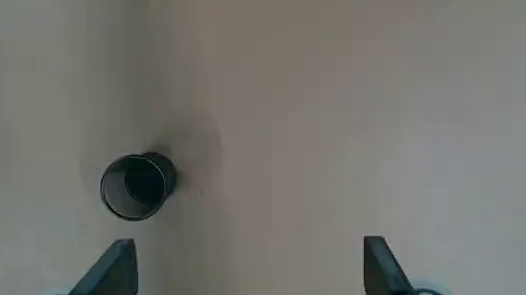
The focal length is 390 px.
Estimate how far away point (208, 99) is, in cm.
63.0
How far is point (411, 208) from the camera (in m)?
0.636
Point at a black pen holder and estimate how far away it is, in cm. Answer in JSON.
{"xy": [137, 185], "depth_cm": 61.1}
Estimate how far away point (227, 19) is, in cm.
64.0
